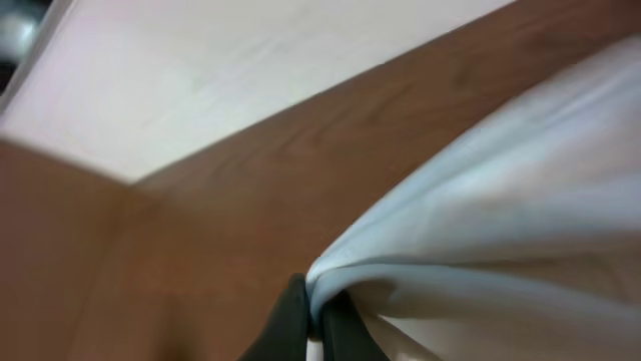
### Going by depth from the camera, is the point at <372, 94> the nearer one relative to the point at <570, 96>?
nope

### How far does the camera sit from the point at <619, 290>? Give it in m. A rough figure will do. Tell me briefly.
It's roughly 0.24 m from the lens.

### Along the viewing direction, how far away is the point at <291, 51>? Give it in m. A rough figure will do. Tell me briefly.
Close to 0.51 m.

### What is the distance between the point at <372, 94> and the point at <619, 290>, measured point to point? Give it in m. A rough figure will do. Tell me briefly.
Approximately 0.37 m.

### Depth estimate for the point at <314, 26>, please. Give it in m. A rough figure will do. Tell me briefly.
I'd estimate 0.47 m.

### Please determine how far apart the point at <291, 51> and the point at <314, 26> are. Give it in m. A rough figure will do. Tell me briefly.
Just about 0.06 m.

### What's the straight distance from the point at <490, 105> over to the point at <570, 96>? Give it in m. A rough figure will do. Tell me briefly.
About 0.08 m.

